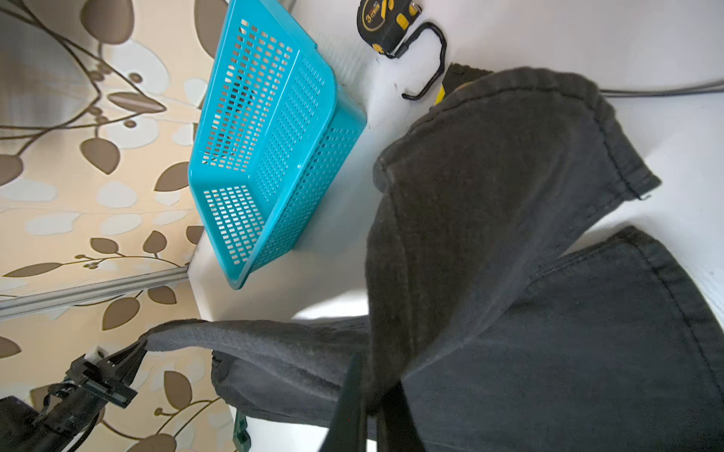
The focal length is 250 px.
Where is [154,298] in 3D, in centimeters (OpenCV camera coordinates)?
(-67.9, 23.5, 80.4)

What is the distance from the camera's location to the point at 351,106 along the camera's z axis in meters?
0.30

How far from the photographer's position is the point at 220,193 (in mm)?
492

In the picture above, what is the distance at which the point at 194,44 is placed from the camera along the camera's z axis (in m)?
0.42

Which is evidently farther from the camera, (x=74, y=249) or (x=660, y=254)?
(x=74, y=249)

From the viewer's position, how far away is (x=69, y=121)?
0.41 metres

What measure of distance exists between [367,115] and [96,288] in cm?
89.8

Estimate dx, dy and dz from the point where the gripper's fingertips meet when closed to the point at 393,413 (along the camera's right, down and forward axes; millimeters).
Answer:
(7, -5, -31)

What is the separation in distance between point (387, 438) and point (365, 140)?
0.32 m

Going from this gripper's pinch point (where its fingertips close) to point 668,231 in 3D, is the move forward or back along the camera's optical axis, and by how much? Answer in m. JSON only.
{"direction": "forward", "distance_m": 0.088}

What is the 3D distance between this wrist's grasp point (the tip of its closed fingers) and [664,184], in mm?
244

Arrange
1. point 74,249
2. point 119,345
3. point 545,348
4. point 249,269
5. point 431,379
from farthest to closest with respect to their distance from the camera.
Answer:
point 119,345 → point 74,249 → point 249,269 → point 431,379 → point 545,348

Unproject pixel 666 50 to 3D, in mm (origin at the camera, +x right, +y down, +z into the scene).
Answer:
(213, -114, 180)

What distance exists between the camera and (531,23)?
0.743 ft

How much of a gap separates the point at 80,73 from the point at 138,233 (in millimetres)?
379

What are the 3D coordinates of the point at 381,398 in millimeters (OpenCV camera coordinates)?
(3, 45, 68)

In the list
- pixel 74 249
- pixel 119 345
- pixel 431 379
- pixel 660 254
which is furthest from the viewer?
pixel 119 345

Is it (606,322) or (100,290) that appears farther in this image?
(100,290)

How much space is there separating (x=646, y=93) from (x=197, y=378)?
1073 mm

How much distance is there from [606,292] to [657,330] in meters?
0.04

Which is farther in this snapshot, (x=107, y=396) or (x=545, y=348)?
(x=107, y=396)

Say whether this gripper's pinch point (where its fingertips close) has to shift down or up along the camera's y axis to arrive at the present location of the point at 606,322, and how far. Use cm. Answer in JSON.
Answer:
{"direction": "down", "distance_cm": 2.6}

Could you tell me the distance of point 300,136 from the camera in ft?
1.39

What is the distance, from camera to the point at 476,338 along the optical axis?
26.6cm

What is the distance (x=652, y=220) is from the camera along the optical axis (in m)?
0.19

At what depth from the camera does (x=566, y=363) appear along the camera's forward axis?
0.728 feet

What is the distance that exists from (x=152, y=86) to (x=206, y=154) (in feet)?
0.42
